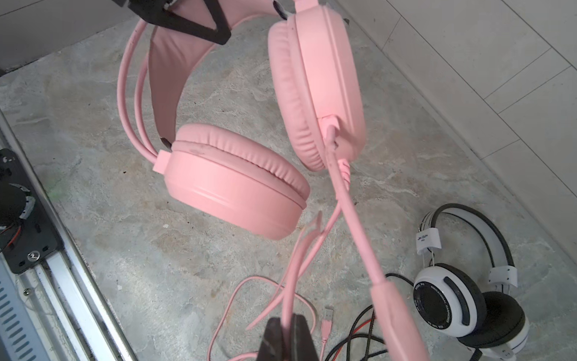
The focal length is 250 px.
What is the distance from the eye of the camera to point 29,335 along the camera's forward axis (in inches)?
14.11

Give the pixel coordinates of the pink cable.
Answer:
(289, 281)

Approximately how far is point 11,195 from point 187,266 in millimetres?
282

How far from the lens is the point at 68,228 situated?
16.28 inches

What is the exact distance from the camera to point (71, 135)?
46.2 cm

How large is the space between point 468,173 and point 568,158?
5.64 inches

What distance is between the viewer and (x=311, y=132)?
17.7 centimetres

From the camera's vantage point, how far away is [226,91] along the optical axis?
0.53m

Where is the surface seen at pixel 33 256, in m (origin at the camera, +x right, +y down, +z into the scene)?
(-0.400, 0.111, 0.384)

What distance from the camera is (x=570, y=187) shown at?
0.46 metres

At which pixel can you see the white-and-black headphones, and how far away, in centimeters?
[459,296], 35.8 centimeters

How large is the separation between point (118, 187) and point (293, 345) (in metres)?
0.48

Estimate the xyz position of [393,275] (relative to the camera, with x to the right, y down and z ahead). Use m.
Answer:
(0.189, 0.160, 0.446)

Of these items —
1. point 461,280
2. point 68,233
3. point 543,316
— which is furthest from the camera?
point 543,316

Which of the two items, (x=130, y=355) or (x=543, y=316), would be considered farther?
(x=543, y=316)

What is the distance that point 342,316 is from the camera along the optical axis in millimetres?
421

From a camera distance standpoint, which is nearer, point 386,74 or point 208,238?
point 208,238

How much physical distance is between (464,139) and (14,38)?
3.167 ft

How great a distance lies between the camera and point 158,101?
0.793 feet
